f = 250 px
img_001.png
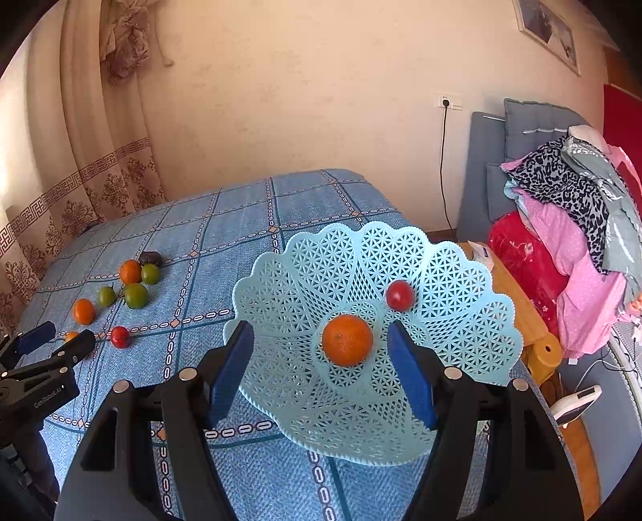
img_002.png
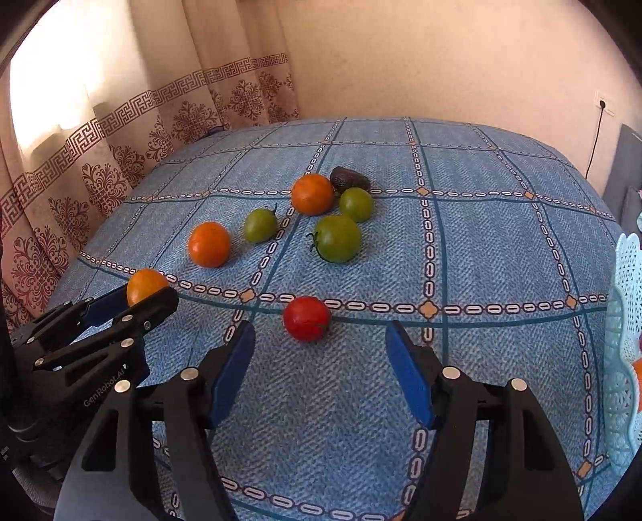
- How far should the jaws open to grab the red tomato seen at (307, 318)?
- roughly 1.1 in
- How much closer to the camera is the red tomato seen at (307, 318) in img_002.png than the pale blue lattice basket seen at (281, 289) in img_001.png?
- 3.2 in
